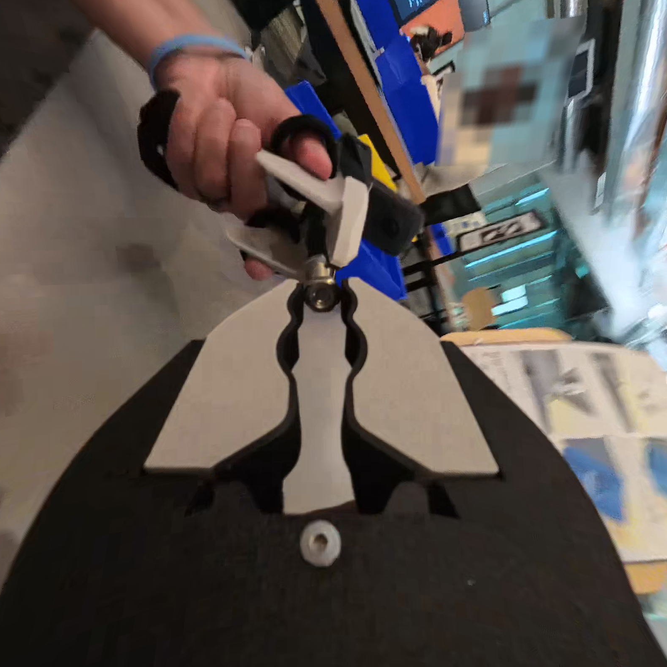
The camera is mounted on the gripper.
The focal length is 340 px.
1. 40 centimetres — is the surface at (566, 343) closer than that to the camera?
No
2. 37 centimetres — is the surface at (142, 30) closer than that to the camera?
Yes
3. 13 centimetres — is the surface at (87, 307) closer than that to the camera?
No
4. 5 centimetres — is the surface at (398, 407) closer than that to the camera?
No
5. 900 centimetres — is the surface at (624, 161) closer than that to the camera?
Yes
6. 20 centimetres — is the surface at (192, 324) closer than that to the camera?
No
